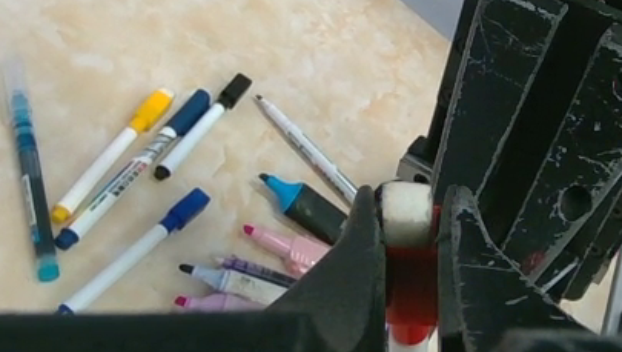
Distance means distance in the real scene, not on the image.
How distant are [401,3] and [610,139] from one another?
0.512 meters

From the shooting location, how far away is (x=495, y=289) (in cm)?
8.8

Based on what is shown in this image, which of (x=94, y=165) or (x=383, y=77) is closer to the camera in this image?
(x=94, y=165)

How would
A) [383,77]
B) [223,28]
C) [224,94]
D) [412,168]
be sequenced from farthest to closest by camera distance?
[383,77]
[223,28]
[224,94]
[412,168]

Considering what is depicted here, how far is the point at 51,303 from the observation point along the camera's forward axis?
0.364 meters

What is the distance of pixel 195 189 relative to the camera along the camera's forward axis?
1.366 feet

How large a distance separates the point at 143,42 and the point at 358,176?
0.178 metres

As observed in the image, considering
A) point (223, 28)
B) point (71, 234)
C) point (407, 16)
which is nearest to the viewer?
point (71, 234)

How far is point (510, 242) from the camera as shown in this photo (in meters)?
0.172

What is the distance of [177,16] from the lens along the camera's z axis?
0.506 meters

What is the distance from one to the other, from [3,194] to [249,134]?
155mm

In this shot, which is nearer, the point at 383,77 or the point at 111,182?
the point at 111,182

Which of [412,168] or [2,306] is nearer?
[412,168]

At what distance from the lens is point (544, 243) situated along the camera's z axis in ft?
0.548

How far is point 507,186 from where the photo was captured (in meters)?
0.172

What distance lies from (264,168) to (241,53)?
0.103 m

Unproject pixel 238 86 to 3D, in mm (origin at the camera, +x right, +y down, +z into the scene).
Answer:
(-49, -63, 476)

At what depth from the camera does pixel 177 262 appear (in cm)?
40.3

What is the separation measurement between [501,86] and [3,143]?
319mm

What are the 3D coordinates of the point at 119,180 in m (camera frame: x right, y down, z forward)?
(-0.107, 0.001, 0.403)

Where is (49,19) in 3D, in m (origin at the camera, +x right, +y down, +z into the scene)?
(-0.168, -0.104, 0.457)

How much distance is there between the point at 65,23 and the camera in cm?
46.0

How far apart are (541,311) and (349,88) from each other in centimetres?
47.1
